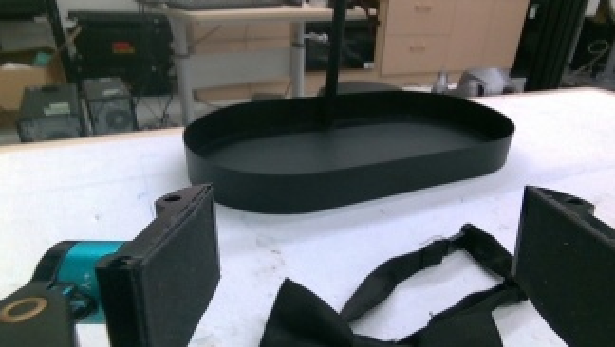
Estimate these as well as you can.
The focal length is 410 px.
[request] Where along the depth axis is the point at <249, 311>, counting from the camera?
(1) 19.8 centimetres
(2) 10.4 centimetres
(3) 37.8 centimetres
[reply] (1)
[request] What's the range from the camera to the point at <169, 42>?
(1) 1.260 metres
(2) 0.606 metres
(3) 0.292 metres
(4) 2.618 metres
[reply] (4)
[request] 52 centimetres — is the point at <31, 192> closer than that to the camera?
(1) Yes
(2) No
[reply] (1)
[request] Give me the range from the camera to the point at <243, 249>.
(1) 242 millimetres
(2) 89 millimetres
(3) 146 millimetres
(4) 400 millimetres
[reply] (1)
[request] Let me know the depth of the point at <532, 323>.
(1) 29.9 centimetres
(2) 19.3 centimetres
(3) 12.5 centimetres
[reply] (2)
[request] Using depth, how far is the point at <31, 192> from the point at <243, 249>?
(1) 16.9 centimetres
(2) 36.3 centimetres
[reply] (1)
